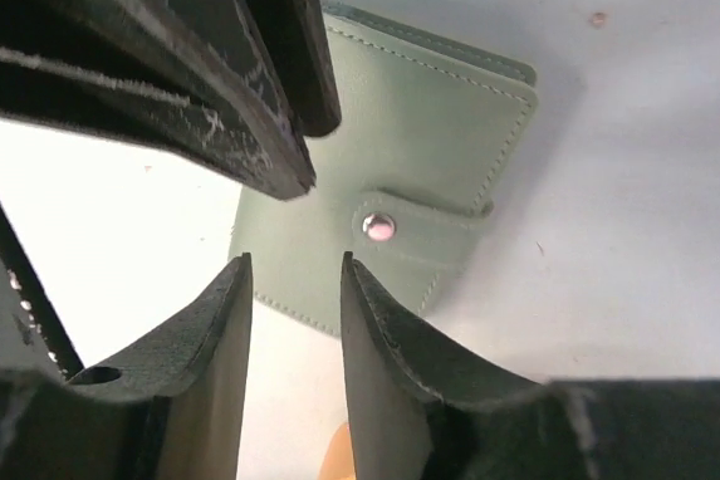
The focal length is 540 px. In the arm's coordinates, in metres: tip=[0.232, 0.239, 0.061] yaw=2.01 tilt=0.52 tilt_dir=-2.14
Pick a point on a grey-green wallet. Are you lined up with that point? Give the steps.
Grey-green wallet: pixel (439, 98)
Where the gripper would land: (338, 192)
Error right in the picture: about 0.031 m
Error up in the picture: about 0.043 m
Picture right, in the arm's axes = (cos(yaw), sin(yaw)) = (cos(2.01), sin(2.01)) = (-0.425, 0.905)
Picture up, in the arm's axes = (-sin(yaw), cos(yaw)) = (-0.905, -0.425)
Move = error right * picture right + error up * picture up = 0.031 * (-0.425, 0.905) + 0.043 * (-0.905, -0.425) = (-0.052, 0.010) m
Target = tip + move = (0.232, 0.239) + (-0.052, 0.010) = (0.180, 0.249) m
Length of the move = sqrt((-0.052)^2 + 0.010^2) = 0.053 m
Lined up (within 0.02 m)? 0.053 >= 0.02, so no
